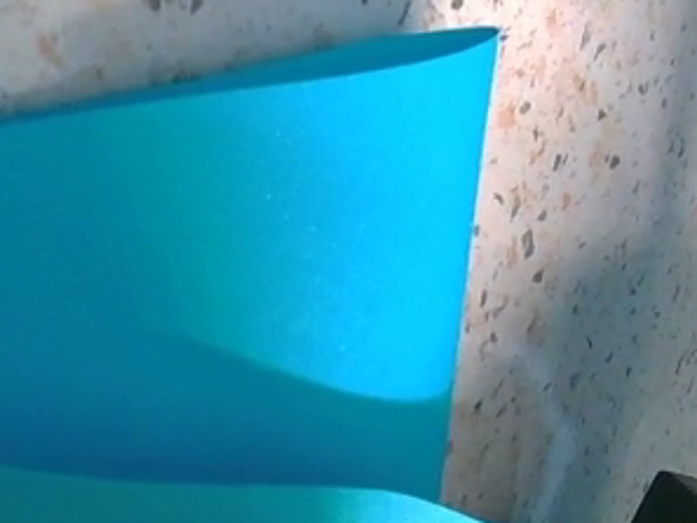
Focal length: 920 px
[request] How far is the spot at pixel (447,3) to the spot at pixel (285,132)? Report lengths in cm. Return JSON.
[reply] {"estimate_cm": 3}
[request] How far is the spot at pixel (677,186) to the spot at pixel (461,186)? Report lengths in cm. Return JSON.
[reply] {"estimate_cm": 9}
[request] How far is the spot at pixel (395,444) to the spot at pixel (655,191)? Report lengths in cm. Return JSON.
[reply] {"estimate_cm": 9}
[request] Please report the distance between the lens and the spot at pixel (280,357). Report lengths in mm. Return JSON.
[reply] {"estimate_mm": 89}
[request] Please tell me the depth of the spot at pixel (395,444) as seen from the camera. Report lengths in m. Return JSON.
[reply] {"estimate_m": 0.11}
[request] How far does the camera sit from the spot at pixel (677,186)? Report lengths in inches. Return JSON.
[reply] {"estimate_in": 7}
